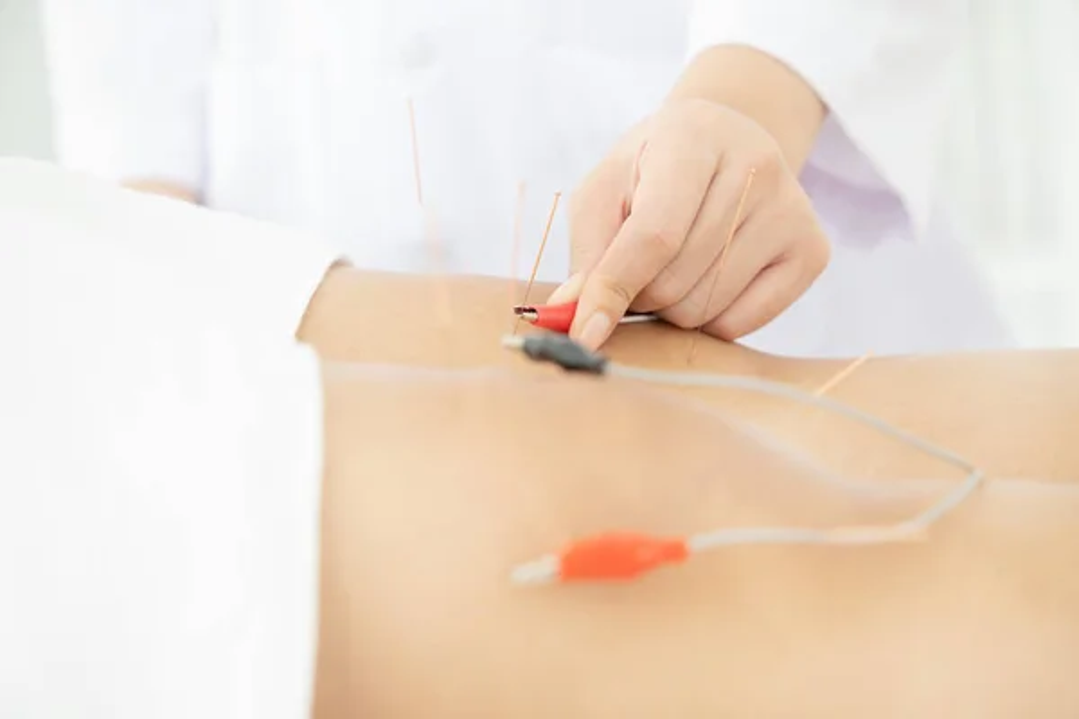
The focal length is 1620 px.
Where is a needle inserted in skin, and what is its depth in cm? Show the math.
Pixel: (722, 261)
Endpoints: (687, 363), (754, 168)
Apparent size = √((754 - 687)² + (363 - 168)²) = 206 px
Physical size ≈ 6.8 cm
Depth = focal length · physical size / apparent size = 1620 · 6.8 / 206 = 53.5 cm
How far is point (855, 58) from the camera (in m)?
0.613
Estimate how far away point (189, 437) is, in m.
0.381
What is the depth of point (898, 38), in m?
0.619
